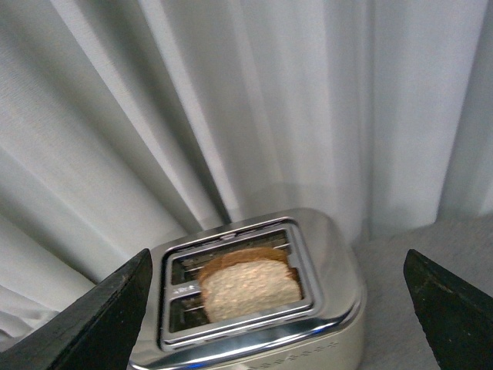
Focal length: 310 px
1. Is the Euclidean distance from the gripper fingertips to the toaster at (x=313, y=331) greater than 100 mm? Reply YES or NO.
YES
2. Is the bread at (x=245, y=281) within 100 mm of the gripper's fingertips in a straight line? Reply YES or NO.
NO
